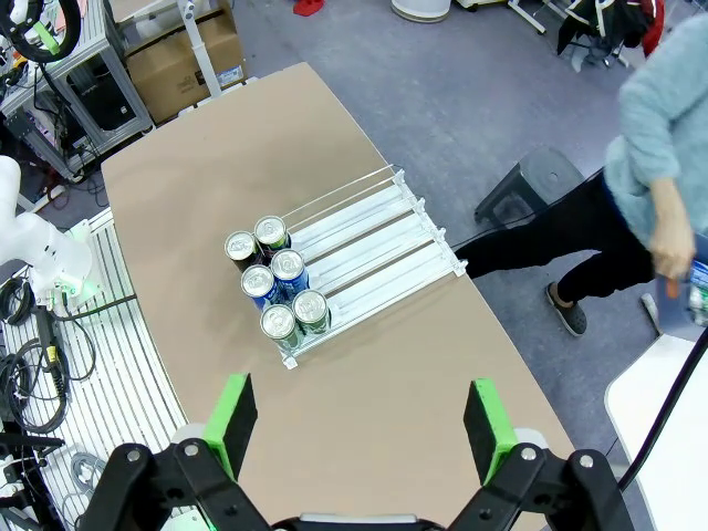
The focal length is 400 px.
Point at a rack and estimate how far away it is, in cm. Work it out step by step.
Location: (374, 251)
Opposite edges: (319, 212), (375, 313)
Size in pixels = √((375 - 319)² + (313 - 212)²) = 115 px
Actual size ≈ 23.2 cm
Depth = focal length × actual size / size in pixels = 400 × 23.2 / 115 = 80.7 cm
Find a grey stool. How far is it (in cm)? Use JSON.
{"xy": [544, 176], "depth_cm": 139.4}
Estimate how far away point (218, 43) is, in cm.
166.9
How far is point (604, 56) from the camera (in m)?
2.094
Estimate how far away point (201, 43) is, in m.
1.564
